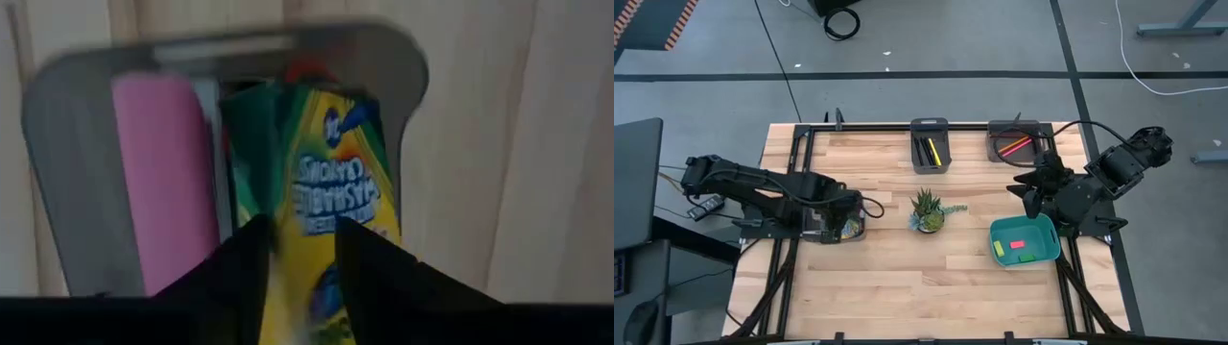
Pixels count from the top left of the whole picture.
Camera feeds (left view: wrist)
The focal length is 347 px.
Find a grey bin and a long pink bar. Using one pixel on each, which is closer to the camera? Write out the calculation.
Grey bin: pixel (73, 76), depth ≈ 18.9 cm
Long pink bar: pixel (164, 183), depth ≈ 11.5 cm
Comparison: 11.5 < 18.9
Answer: long pink bar
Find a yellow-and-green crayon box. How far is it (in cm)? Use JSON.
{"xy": [343, 193], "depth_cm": 11.7}
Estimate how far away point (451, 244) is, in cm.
22.2
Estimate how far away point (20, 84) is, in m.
0.189
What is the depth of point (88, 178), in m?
0.203
